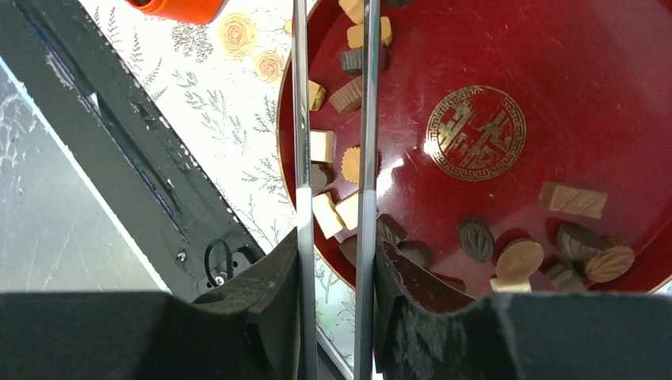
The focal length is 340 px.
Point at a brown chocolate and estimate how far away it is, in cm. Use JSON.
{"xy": [567, 198], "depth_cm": 23.1}
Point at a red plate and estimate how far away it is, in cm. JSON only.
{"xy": [554, 67], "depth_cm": 23.5}
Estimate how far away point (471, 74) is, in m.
0.25
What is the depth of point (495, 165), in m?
0.26
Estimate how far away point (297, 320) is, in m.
0.10
